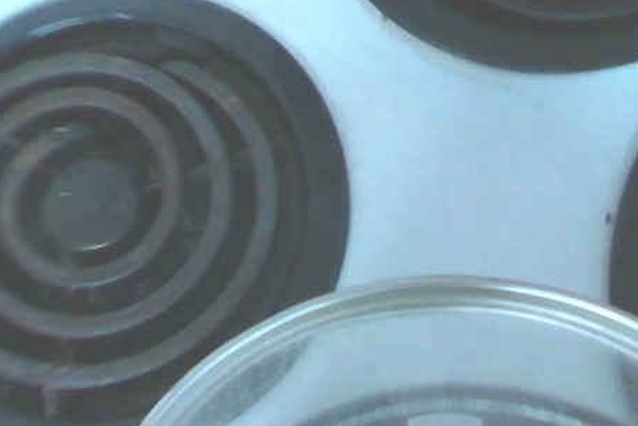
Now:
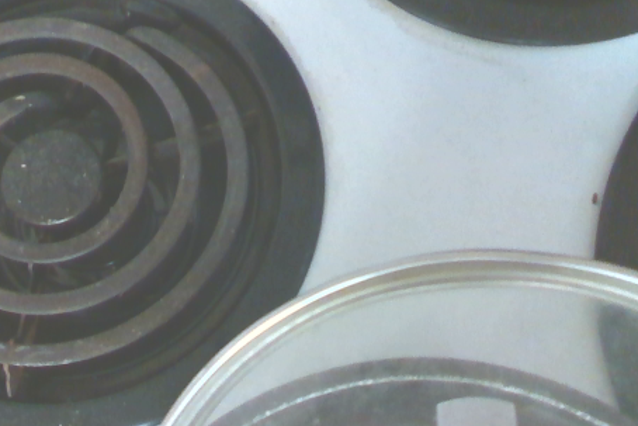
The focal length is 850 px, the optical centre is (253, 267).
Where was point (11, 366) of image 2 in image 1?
[50, 388]
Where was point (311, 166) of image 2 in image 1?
[336, 190]
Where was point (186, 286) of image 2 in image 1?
[219, 305]
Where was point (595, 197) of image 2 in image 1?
[608, 216]
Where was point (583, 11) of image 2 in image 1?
[595, 41]
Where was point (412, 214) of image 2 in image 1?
[434, 235]
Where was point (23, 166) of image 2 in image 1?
[63, 195]
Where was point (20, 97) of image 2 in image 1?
[60, 129]
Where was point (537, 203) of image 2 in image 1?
[554, 223]
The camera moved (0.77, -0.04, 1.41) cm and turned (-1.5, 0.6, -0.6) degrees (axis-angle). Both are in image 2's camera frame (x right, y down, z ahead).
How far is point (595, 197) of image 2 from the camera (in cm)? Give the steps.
In image 1: (608, 216)
Lens distortion: small
With the camera's turn undone = (608, 216) rotated by (1.5, -0.6, 0.6) degrees = (599, 198)
Shift in x = 599 − 595 = 4 px, too small to triangulate
Estimated depth ≈ 28.9 cm
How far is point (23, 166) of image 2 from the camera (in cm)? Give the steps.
In image 1: (63, 195)
Lens distortion: small
With the camera's turn undone = (63, 195) rotated by (1.5, -0.6, 0.6) degrees = (54, 170)
Shift in x = 54 − 23 = 31 px
Pixels from centre = 54 − 253 = -199 px
Depth = (focal length × move right − pixels from centre × move ahead) / shift = (850 × 0.77 − (-199) × 1.41) / 31 = (654.5 − (-280.59)) / 31 = 935.09 / 31 = 30.2 cm
